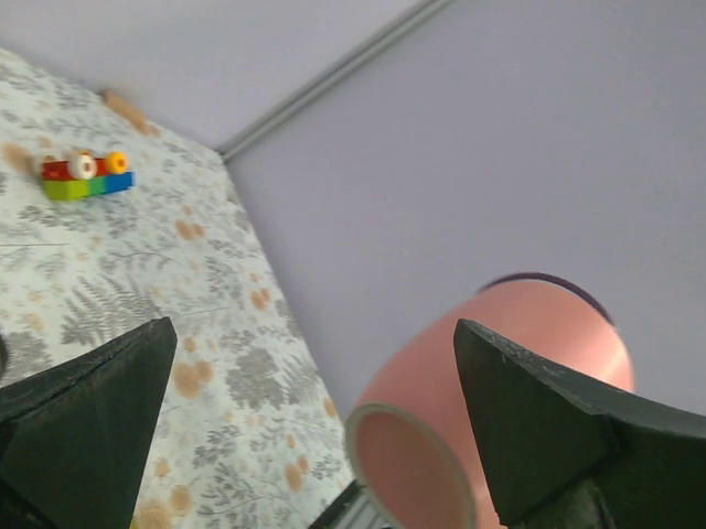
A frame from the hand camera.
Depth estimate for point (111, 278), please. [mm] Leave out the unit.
535

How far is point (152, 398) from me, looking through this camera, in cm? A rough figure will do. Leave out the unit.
13

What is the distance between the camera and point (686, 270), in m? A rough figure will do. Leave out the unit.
0.76

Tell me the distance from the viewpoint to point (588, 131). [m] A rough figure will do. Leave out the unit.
0.82

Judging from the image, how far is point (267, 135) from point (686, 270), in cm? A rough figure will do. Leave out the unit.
79

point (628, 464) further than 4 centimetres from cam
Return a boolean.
true

